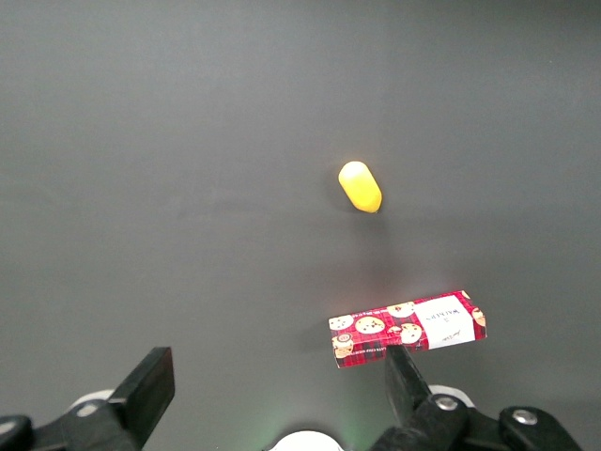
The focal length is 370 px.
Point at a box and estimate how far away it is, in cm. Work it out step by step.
Location: (409, 327)
Endpoints: (331, 344), (482, 312)
Apparent size = sqrt((482 - 331)^2 + (344 - 312)^2) = 154 px
Actual size: about 24.0 cm
Depth = focal length * actual size / apparent size = 370 * 24.0 / 154 = 57.7 cm
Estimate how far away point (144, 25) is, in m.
0.53
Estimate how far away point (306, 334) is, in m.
0.65
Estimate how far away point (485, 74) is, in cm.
54.8
